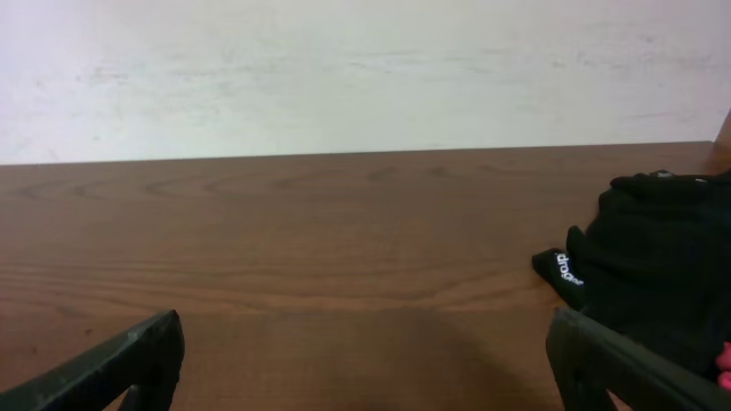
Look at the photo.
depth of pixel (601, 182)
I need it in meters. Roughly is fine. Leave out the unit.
0.50
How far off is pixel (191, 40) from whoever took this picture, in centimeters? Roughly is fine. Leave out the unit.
54
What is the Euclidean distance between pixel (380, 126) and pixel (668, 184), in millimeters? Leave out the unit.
374
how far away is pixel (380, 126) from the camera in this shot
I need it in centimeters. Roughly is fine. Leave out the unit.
60
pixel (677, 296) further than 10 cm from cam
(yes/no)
yes
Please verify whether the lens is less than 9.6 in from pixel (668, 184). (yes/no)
no
